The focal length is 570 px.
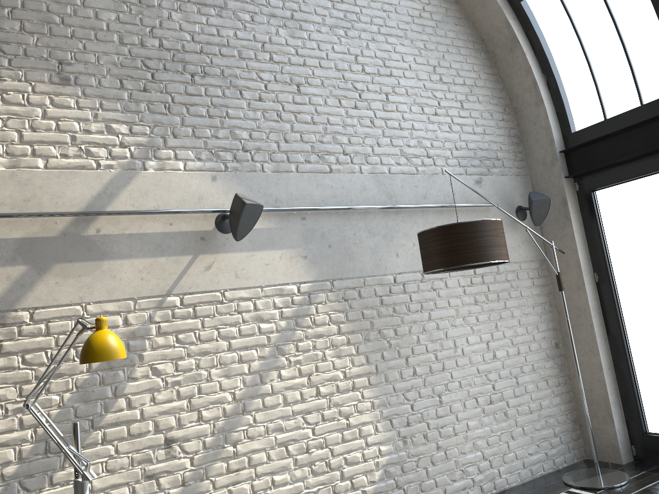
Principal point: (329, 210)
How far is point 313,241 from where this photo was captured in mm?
4035

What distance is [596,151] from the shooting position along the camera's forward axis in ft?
15.8

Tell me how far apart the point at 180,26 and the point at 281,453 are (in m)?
2.90

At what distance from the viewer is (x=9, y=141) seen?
10.6 feet

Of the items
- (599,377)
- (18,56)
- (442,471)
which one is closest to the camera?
(18,56)

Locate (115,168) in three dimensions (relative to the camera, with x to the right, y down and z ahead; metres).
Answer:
(-1.31, -0.26, 3.48)

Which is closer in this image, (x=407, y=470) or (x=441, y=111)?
(x=407, y=470)

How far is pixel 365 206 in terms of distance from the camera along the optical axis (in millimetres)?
4262

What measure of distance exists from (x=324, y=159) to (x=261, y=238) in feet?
2.65

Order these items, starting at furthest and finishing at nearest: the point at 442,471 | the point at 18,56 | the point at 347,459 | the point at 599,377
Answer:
the point at 599,377
the point at 442,471
the point at 347,459
the point at 18,56

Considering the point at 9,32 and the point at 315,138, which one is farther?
the point at 315,138

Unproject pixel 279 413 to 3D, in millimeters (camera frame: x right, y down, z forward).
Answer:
(-318, 1302, 3634)

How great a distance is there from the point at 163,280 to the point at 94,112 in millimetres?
1113

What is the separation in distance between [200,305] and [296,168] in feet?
3.95

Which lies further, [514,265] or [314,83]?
[514,265]

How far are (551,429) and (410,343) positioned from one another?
1592mm

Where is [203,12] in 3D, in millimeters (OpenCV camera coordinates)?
(-891, -1392, 4013)

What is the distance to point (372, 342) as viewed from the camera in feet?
13.4

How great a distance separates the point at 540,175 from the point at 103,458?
13.7 ft

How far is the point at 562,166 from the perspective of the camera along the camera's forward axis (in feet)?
16.6

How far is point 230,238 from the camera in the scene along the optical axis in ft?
12.3

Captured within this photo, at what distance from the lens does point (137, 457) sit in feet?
10.4

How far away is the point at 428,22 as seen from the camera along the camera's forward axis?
5117mm
